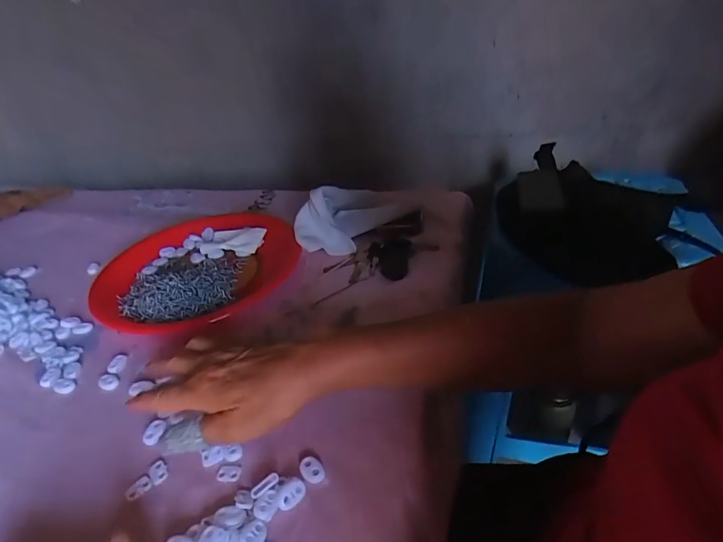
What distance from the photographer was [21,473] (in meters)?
0.353

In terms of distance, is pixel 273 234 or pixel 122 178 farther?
pixel 122 178

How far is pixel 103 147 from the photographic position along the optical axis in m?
1.201

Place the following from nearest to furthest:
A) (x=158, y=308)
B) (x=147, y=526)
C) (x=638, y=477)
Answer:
(x=638, y=477)
(x=147, y=526)
(x=158, y=308)

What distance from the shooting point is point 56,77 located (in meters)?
0.987

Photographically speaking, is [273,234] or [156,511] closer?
[156,511]

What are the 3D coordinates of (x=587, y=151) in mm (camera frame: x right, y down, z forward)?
(435, -231, 823)

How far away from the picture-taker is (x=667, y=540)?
0.514ft

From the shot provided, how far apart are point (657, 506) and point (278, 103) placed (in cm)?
97.7

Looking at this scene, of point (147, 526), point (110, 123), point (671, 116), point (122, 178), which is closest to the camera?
point (147, 526)

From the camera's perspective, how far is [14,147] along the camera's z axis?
3.915ft

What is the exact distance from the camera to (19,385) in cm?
43.4

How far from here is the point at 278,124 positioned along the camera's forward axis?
1.104 m

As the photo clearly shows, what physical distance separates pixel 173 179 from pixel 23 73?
448 millimetres

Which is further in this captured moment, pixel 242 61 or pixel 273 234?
pixel 242 61

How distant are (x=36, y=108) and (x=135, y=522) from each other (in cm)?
118.2

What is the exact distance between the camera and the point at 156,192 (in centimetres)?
80.8

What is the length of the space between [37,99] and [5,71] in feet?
0.280

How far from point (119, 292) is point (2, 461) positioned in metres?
0.234

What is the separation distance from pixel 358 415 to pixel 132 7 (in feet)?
2.446

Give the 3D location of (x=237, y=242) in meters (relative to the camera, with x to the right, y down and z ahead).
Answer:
(-0.171, -0.039, 0.588)

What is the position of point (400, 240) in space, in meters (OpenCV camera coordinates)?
(0.052, -0.041, 0.575)

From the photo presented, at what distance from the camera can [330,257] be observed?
0.565 metres
